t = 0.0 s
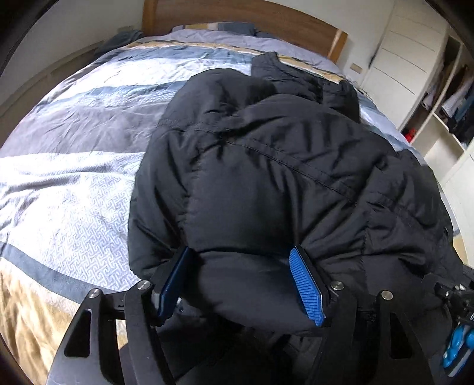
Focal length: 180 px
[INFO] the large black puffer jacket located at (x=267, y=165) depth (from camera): 109mm
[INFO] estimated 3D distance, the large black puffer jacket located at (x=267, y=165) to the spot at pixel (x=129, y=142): 211mm
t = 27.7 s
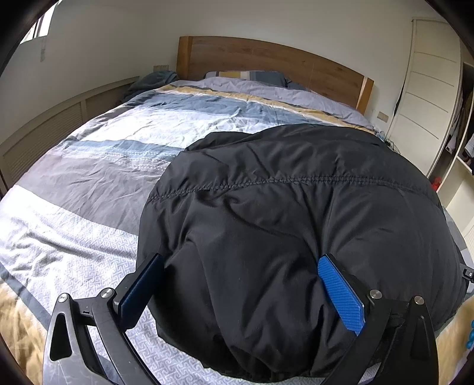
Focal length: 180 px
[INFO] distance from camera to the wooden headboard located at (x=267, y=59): 1200mm
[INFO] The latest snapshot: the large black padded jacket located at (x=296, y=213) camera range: 150mm
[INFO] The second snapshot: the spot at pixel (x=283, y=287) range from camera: 102mm
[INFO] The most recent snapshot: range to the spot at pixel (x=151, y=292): 90mm
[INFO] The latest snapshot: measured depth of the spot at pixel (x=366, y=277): 101mm
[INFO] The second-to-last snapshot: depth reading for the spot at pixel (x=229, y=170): 107mm
